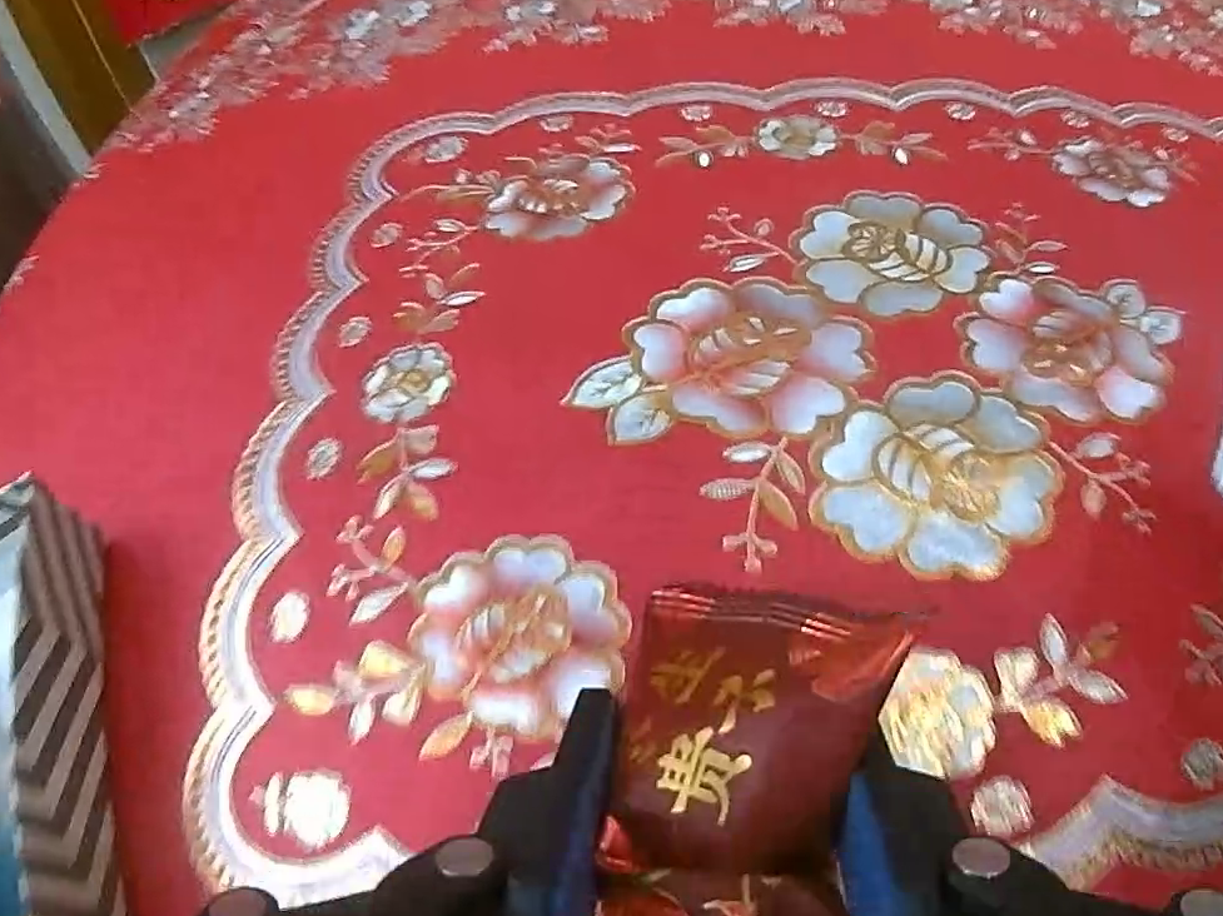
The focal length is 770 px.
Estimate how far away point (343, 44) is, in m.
0.312
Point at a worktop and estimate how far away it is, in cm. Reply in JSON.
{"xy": [982, 28], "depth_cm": 28.8}
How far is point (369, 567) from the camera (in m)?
0.169
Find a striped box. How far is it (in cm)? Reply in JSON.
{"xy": [68, 653], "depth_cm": 14.0}
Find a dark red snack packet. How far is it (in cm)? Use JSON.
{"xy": [744, 753], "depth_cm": 9.6}
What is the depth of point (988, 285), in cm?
20.6
